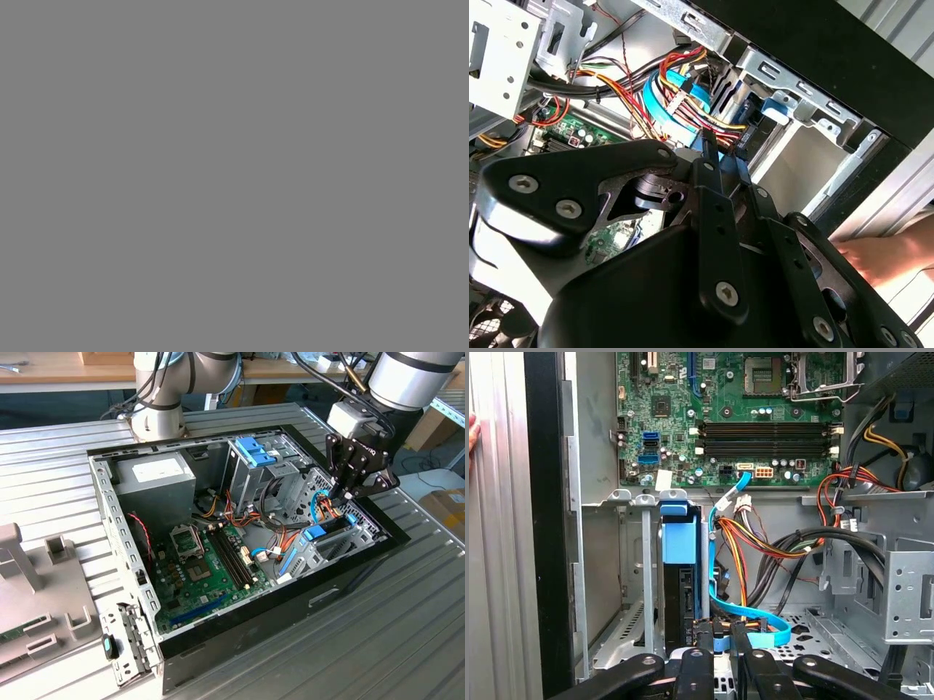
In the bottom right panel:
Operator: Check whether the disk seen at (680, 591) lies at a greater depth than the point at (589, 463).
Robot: No
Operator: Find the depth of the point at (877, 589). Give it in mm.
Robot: Its depth is about 326 mm.
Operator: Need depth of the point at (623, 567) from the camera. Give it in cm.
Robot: I'd say 34.7 cm.
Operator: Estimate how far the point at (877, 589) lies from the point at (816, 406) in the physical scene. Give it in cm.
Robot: About 21.8 cm, straight-line.
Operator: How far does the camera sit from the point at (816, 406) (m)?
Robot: It's about 0.312 m away.
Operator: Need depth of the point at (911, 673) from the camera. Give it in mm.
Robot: Somewhere near 203 mm.
